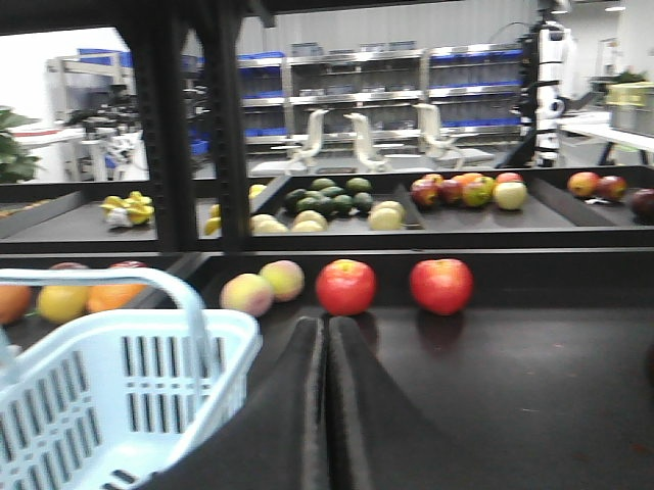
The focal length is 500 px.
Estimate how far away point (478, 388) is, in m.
0.62
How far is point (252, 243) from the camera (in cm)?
104.3
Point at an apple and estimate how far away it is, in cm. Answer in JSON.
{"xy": [509, 194], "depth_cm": 139.9}
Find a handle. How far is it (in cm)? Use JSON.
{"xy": [185, 296], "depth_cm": 35.3}
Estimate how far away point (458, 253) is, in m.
0.90
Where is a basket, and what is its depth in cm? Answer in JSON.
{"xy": [117, 393], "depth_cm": 53.1}
